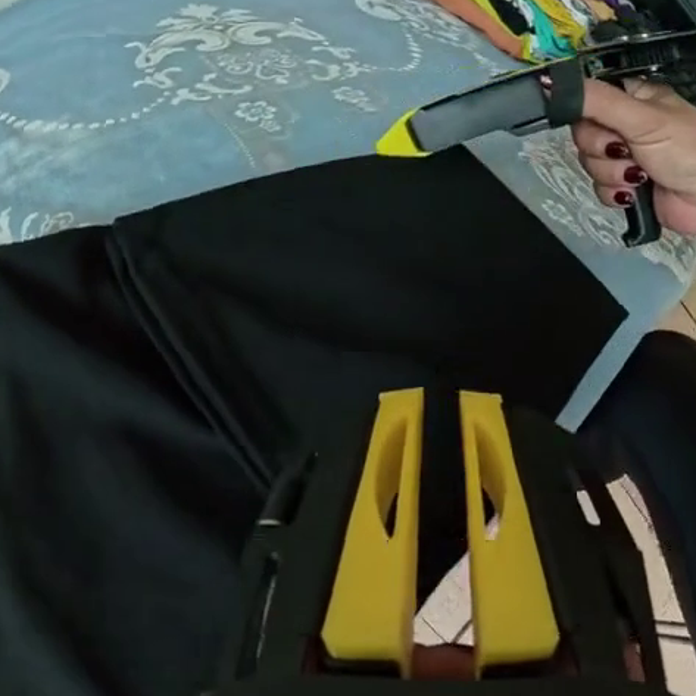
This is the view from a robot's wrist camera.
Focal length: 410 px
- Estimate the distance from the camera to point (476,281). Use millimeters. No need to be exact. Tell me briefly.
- Approximately 377 mm.
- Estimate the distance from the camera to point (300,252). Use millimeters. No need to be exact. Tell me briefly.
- Approximately 350 mm.
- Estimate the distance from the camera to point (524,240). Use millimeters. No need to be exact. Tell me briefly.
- Approximately 420 mm.
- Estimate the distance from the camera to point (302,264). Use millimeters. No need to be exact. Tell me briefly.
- Approximately 345 mm.
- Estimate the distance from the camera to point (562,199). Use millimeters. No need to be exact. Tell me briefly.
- Approximately 532 mm.
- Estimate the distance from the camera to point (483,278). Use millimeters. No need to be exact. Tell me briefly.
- Approximately 380 mm.
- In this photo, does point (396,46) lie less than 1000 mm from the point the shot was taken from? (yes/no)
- yes
